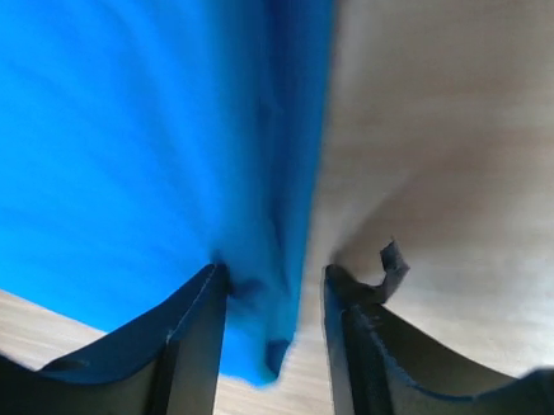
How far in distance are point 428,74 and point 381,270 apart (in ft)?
0.20

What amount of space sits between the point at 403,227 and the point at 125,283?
4.03 inches

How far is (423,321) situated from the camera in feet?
0.47

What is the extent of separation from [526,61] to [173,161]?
0.08 meters

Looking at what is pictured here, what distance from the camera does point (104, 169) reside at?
143mm

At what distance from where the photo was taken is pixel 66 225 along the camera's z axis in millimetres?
172

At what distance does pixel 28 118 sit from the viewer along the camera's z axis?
148 millimetres

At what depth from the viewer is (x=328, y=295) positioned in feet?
0.46

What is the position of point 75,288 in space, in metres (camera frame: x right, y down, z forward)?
(-0.078, 0.032, 0.193)

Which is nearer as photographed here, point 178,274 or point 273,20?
point 273,20

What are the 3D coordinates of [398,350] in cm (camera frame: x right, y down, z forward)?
(2.1, 2.5, 8.5)

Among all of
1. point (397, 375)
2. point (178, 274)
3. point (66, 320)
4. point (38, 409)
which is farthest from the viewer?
point (66, 320)

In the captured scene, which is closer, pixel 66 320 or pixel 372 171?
pixel 372 171

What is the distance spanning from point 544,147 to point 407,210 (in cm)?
3.5

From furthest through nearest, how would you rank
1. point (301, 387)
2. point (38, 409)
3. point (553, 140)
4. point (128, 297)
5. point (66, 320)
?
point (66, 320) > point (301, 387) > point (128, 297) > point (553, 140) > point (38, 409)

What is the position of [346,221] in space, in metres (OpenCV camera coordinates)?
(0.019, 0.004, 0.134)

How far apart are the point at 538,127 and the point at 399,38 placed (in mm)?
32

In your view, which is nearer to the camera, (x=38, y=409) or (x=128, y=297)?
(x=38, y=409)

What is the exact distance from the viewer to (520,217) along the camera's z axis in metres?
0.11

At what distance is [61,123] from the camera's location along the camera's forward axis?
14.1cm

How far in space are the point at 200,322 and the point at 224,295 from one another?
0.04m

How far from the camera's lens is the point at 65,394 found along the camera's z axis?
0.04 metres

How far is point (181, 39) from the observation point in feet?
0.35
